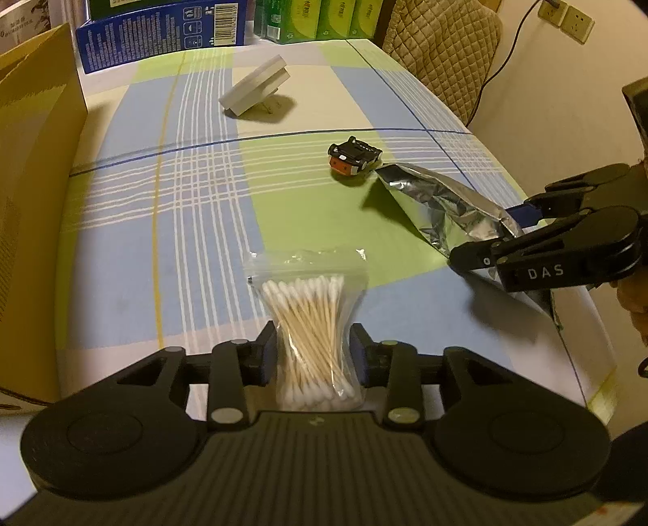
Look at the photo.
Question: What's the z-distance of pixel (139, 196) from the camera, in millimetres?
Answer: 210 mm.

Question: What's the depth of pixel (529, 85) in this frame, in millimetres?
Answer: 588 mm.

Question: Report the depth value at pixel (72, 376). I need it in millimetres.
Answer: 128 mm.

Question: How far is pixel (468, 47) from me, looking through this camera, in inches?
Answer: 23.9 in.

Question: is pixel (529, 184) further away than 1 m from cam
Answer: No.

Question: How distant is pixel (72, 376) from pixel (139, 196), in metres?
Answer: 0.147 m.

